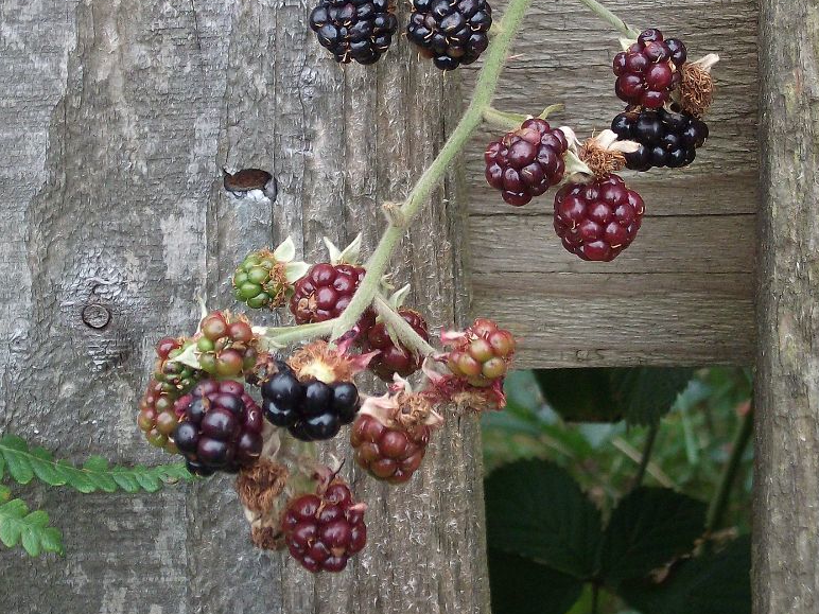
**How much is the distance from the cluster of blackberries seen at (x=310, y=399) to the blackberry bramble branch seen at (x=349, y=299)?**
Just about 0.032m.

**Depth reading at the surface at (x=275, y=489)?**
0.311m or so.

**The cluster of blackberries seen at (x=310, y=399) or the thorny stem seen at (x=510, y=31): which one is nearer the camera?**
Looks like the cluster of blackberries.

